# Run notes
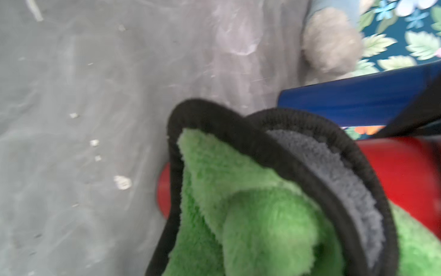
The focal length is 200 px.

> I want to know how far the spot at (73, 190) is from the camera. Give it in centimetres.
16.0 centimeters
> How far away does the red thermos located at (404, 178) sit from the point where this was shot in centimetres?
7.5 centimeters
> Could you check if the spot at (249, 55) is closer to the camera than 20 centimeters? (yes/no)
no
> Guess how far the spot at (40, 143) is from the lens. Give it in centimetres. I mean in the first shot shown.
14.9 centimeters
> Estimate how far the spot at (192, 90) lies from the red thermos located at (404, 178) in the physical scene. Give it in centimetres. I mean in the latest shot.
19.3 centimeters
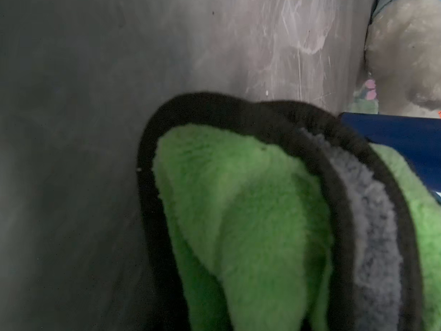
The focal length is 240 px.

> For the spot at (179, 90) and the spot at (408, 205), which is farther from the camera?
the spot at (179, 90)
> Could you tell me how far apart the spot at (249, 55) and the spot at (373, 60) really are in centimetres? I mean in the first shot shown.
35.5 centimeters
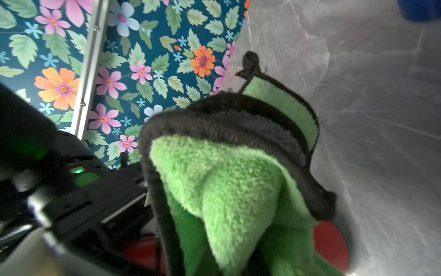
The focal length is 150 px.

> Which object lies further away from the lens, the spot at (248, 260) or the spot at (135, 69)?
the spot at (135, 69)
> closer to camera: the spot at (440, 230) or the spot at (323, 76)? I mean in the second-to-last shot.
the spot at (440, 230)
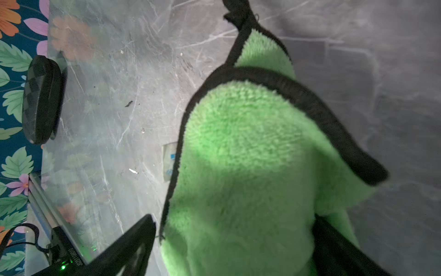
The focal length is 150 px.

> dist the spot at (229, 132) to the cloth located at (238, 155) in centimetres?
1.0 centimeters
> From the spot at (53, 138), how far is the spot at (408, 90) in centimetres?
51.8 centimeters
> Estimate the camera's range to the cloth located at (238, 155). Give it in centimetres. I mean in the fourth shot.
6.4 centimeters
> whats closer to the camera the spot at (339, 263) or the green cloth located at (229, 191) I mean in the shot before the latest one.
the green cloth located at (229, 191)
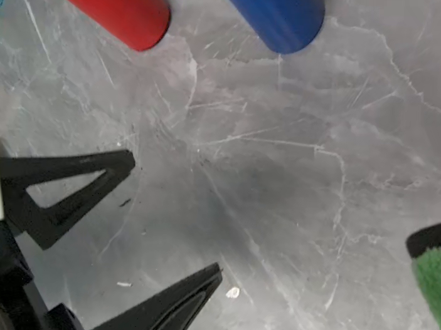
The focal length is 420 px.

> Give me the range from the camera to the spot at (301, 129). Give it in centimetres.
37.2 centimeters
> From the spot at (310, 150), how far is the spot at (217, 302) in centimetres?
14.8 centimeters
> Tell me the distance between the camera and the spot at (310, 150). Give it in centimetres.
36.1 centimeters
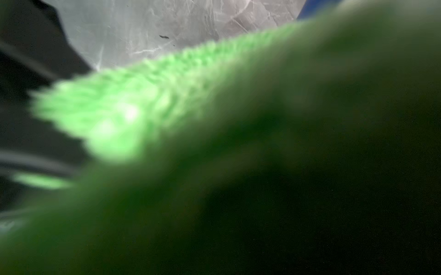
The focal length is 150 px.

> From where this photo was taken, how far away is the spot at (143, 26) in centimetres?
25.9 centimeters
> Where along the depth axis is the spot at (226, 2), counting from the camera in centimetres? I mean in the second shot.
10.0 centimeters
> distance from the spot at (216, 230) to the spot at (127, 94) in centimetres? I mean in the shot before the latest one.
19.8 centimeters
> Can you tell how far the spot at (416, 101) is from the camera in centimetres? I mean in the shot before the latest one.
32.3 centimeters
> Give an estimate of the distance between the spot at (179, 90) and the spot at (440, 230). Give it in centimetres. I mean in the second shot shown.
9.2 centimeters
